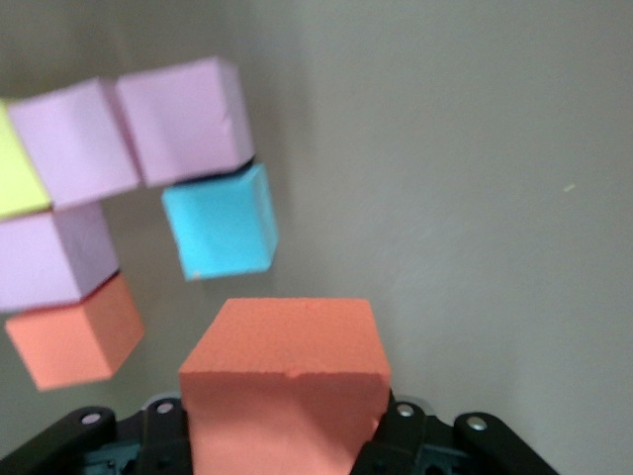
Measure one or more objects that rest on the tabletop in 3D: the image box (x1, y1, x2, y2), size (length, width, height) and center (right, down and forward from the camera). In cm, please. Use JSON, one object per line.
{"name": "blue foam cube", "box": [162, 164, 278, 280], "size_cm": [6.6, 6.2, 5.8], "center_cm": [-6.3, -1.5, 27.6]}

